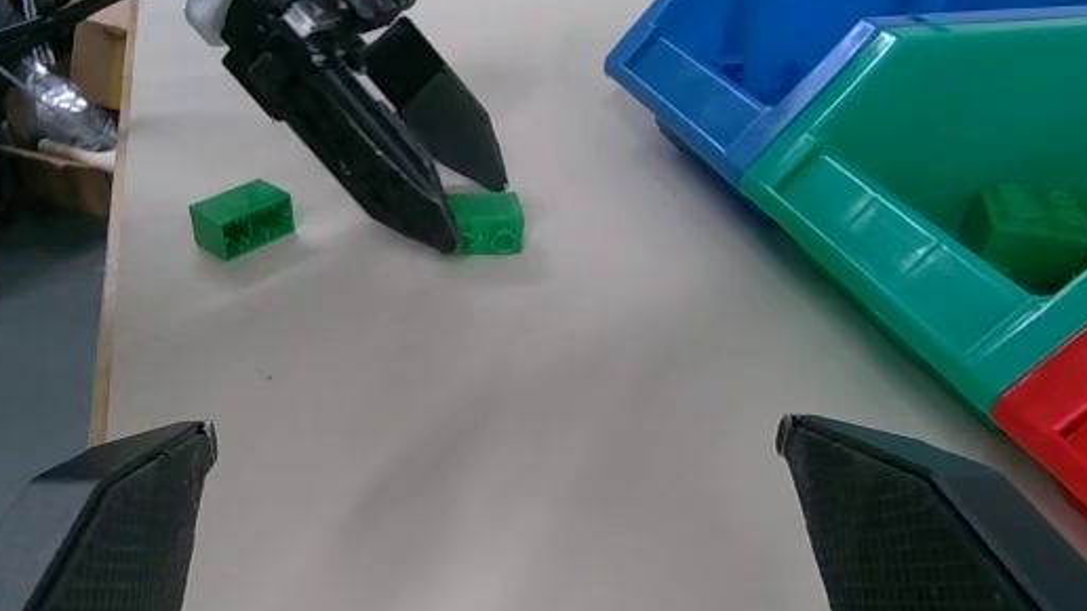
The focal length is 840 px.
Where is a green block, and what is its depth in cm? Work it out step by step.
Position in the image: (243, 220)
Opposite edges: (197, 237), (289, 202)
Size in the image = √((289 - 197)² + (237 - 202)²) = 98 px
True size ≈ 3.4 cm
Distance = focal length · true size / size in the image = 840 · 3.4 / 98 = 29.1 cm
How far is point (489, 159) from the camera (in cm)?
32.5
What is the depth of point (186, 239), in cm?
29.4
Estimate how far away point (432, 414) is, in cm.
23.3
